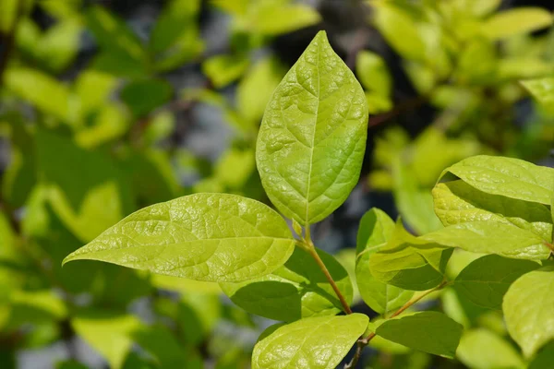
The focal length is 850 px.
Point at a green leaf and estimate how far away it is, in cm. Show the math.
Location: (197, 240)
Opposite edges: (64, 260), (291, 236)
Apparent size = sqrt((291 - 64)^2 + (260 - 236)^2) = 228 px
Actual size ≈ 6.8 cm
Depth = focal length * actual size / apparent size = 850 * 6.8 / 228 = 25.4 cm
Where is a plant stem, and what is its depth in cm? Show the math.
Location: (324, 269)
Opposite edges: (306, 227), (349, 313)
Apparent size = sqrt((349 - 306)^2 + (313 - 227)^2) = 96 px
Actual size ≈ 3.1 cm
Depth = focal length * actual size / apparent size = 850 * 3.1 / 96 = 27.4 cm
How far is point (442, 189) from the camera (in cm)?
26.9
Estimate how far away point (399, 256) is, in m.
0.254
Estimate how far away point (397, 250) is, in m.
0.249
